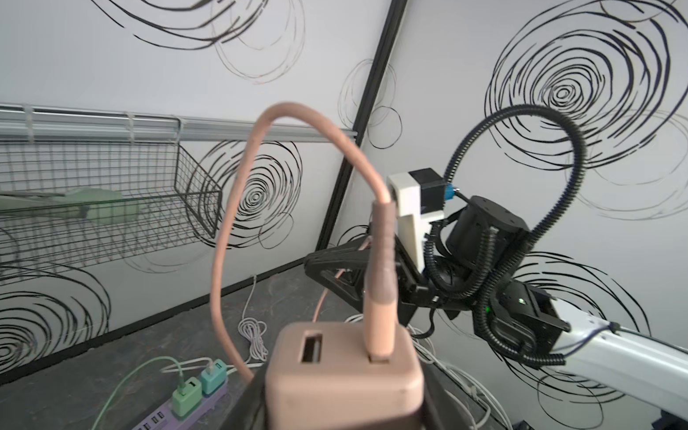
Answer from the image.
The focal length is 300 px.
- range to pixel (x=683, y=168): 50.3 centimeters
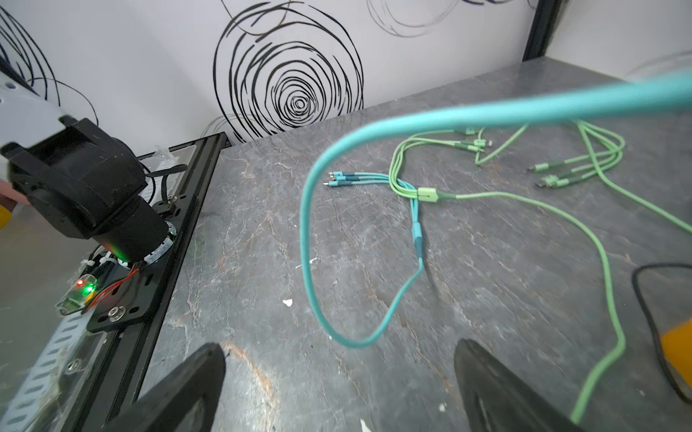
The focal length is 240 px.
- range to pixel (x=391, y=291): 22.8 centimeters
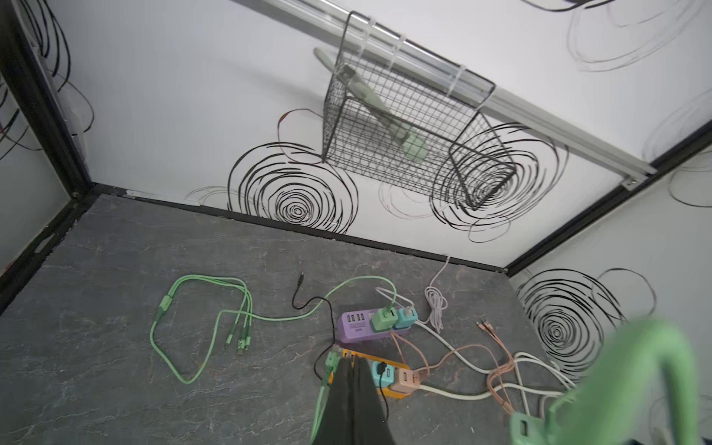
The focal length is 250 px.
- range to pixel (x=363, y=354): 46.7 centimeters
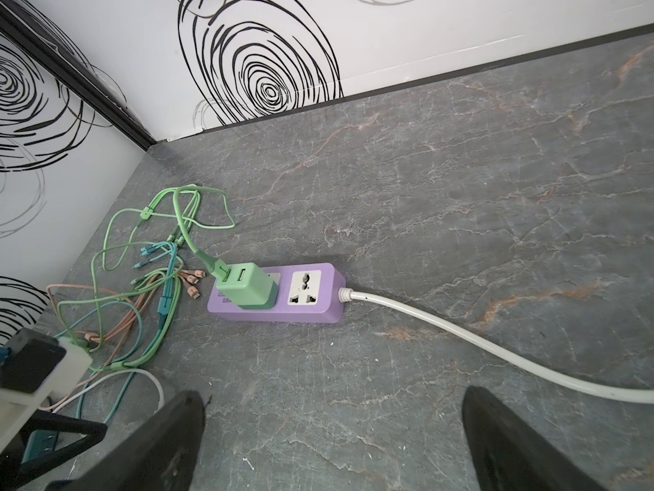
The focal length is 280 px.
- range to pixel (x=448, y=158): 31.3 centimeters
